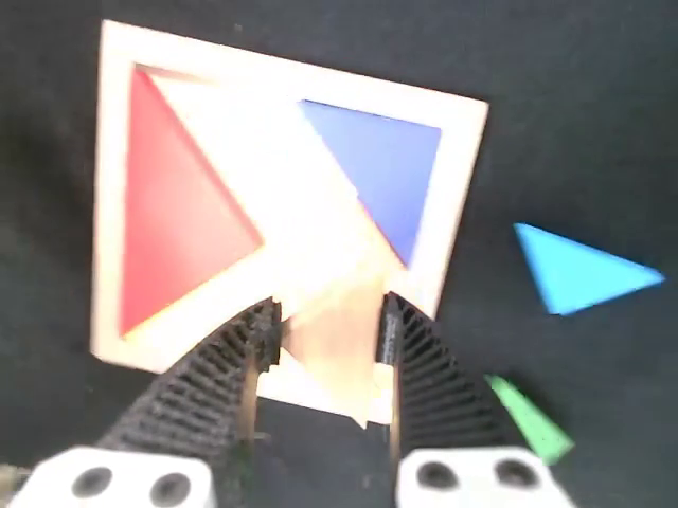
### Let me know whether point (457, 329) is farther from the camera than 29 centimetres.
No

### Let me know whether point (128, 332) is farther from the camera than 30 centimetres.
No

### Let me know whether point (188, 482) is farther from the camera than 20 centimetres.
No

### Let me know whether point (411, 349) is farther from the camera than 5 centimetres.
Yes

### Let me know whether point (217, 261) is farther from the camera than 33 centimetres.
No

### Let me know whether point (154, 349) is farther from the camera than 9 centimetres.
Yes

